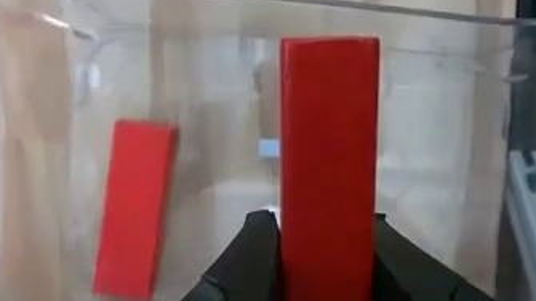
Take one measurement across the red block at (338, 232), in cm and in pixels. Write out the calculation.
Real size ≈ 1.5 cm
Opposite edges: (280, 232), (373, 232)
Size in the image = 373 - 280 = 93 px
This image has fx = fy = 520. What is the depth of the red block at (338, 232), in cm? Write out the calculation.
Distance = focal length × real size / size in the image = 520 × 1.5 / 93 = 8.4 cm
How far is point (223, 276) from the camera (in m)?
0.076
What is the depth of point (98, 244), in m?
0.281
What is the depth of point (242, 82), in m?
0.269
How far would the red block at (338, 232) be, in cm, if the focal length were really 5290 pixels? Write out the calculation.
Distance = focal length × real size / size in the image = 5290 × 1.5 / 93 = 85.3 cm
